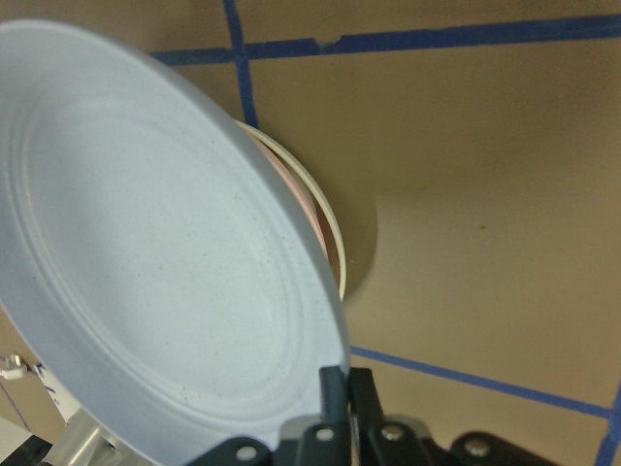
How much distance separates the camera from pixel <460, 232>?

0.280 metres.

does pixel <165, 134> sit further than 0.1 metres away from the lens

Yes.

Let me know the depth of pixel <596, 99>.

0.214 metres.

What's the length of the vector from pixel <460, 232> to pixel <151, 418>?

0.211 metres.

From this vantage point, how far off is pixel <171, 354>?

0.249 metres.

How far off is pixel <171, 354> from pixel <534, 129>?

0.227 metres.

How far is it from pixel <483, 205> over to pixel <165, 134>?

0.180 metres.

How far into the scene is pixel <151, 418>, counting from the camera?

0.252 metres.

